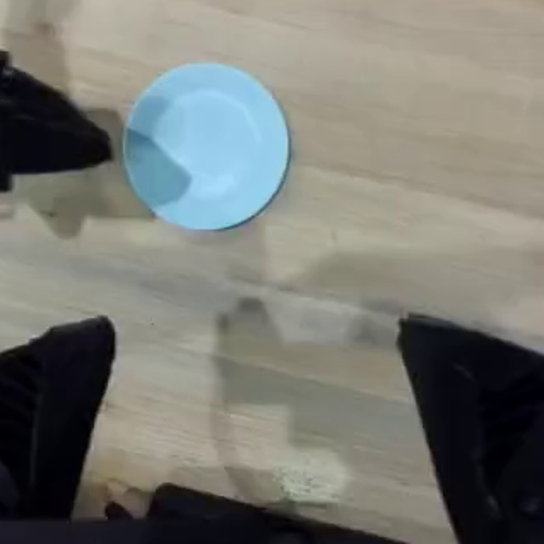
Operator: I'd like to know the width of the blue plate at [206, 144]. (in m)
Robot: For the blue plate at [206, 144], the width is 0.116 metres.
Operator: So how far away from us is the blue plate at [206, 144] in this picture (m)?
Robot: The distance between the lens and the blue plate at [206, 144] is 0.433 metres.
